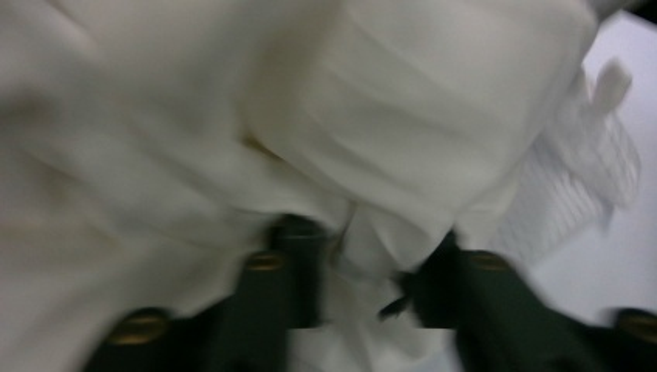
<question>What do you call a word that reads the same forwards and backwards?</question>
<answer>A palindrome</answer>
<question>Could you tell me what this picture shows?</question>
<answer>It is a blurry close-up of crumpled, pale cloth-like material on a light surface, with dark gripper fingers reaching in from the bottom edge.</answer>
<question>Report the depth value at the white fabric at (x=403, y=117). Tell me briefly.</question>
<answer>In this image, the depth of the white fabric at (x=403, y=117) is roughly 8.9 cm.</answer>
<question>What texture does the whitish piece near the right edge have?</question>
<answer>It has a fine ribbed texture, with thin lines running across it.</answer>
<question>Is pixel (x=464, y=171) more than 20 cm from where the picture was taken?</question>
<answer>No.</answer>
